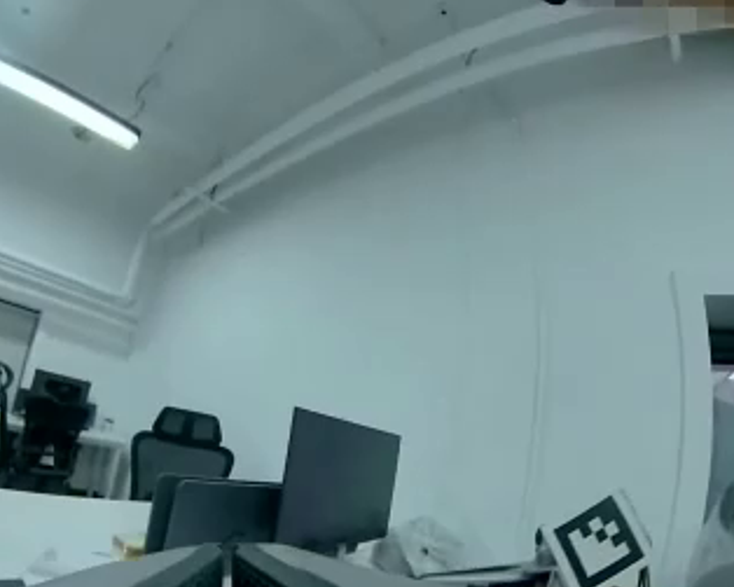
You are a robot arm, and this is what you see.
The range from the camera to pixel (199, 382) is 229 centimetres.
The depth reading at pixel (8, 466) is 109 centimetres.
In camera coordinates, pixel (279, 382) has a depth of 193 centimetres.
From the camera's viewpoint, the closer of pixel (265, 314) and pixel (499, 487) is pixel (499, 487).
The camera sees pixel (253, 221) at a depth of 273 centimetres.
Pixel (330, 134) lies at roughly 209 centimetres from the camera.
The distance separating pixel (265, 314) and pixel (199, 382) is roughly 74 centimetres.
